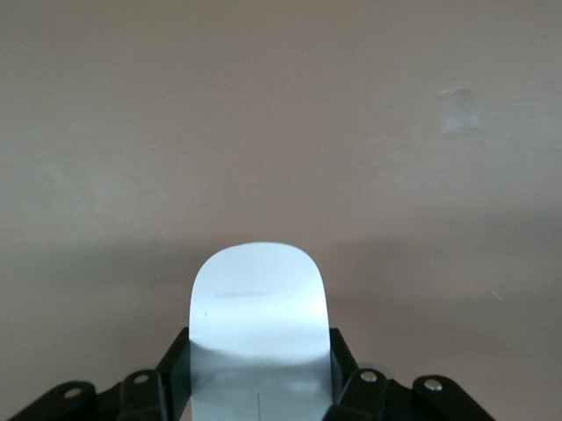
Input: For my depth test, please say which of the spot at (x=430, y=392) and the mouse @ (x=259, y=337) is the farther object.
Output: mouse @ (x=259, y=337)
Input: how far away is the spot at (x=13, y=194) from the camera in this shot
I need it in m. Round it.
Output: 0.25
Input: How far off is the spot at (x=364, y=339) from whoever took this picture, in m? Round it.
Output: 0.24
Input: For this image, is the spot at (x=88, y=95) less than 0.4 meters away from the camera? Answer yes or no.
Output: Yes
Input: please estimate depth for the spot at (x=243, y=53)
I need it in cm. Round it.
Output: 24
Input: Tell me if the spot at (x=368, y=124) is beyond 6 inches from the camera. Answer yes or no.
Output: Yes
